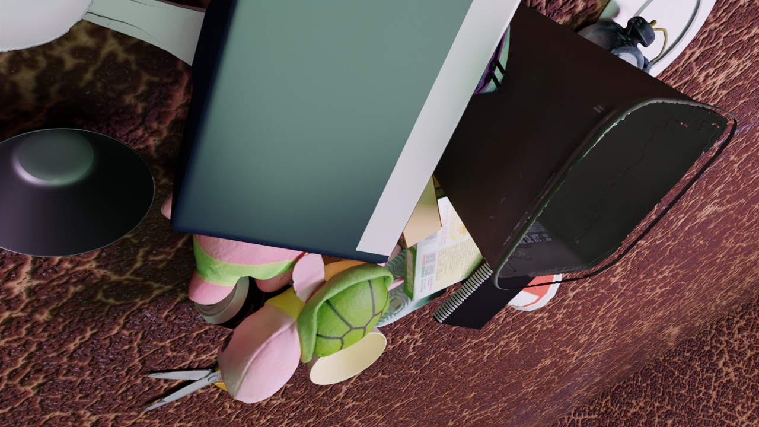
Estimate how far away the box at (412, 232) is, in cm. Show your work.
Edge pixels: (325, 262), (435, 181)
True span ≈ 16.6 cm
Span in the image = √((435 − 325)² + (262 − 181)²) = 137 px
Focal length ≈ 540 px
Distance = focal length × true span / span in the image = 540 × 16.6 / 137 = 65.4 cm
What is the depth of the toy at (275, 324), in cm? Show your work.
Edge pixels: (219, 348), (384, 347)
True span ≈ 17.6 cm
Span in the image = √((384 − 219)² + (348 − 347)²) = 165 px
Distance = focal length × true span / span in the image = 540 × 17.6 / 165 = 57.6 cm
